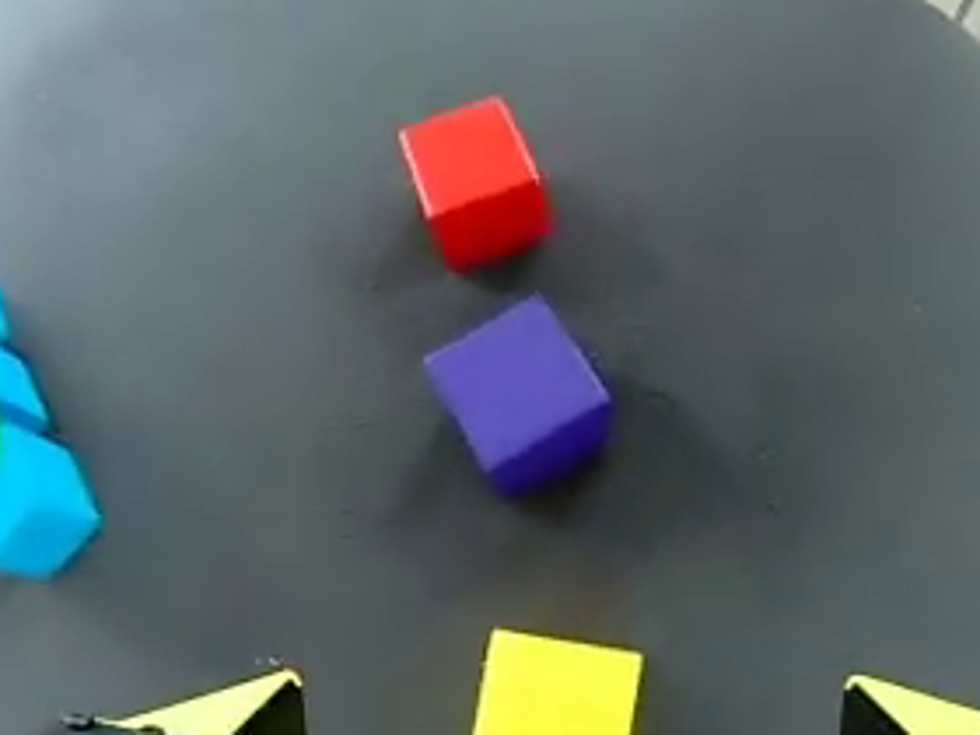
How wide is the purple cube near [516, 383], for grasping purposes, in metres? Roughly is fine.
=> Around 0.03 m, I'd say.
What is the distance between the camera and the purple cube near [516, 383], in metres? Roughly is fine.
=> 0.16 m or so.
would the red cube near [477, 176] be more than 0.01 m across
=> Yes.
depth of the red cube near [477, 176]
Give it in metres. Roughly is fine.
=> I'd estimate 0.18 m.
